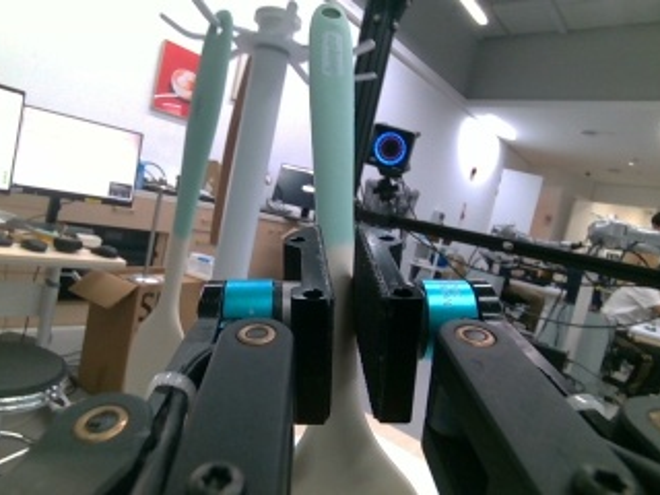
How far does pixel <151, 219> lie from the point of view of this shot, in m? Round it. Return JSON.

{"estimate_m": 2.7}

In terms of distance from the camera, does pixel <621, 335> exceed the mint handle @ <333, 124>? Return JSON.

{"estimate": true}

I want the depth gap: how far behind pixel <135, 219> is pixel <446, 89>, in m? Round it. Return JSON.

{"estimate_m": 2.7}

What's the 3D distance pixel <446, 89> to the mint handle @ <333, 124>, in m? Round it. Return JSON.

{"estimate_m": 5.6}

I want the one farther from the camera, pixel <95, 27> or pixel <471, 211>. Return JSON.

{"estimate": "pixel <471, 211>"}

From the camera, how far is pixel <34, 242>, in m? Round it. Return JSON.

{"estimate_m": 1.4}

